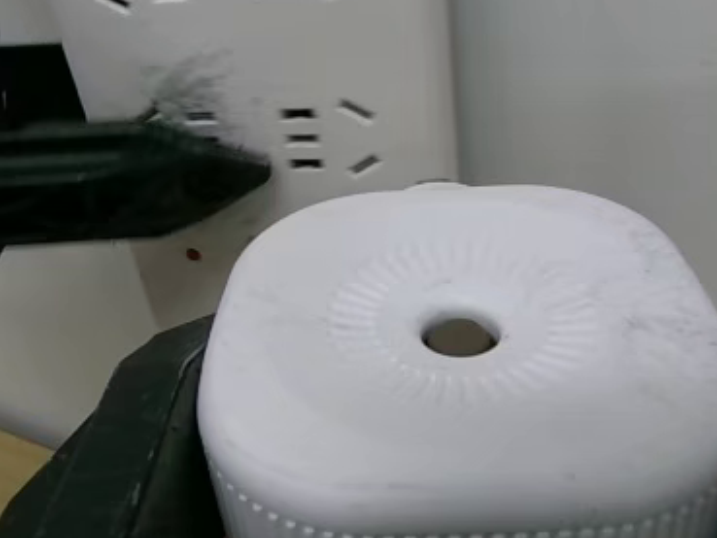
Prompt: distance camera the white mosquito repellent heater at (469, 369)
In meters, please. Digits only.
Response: 0.072

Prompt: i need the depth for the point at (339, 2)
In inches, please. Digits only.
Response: 7.1

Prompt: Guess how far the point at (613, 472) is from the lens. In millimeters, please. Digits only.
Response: 62

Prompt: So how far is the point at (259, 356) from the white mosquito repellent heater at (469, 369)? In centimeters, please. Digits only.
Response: 2.0

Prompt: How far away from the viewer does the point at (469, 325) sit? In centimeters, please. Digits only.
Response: 8.1

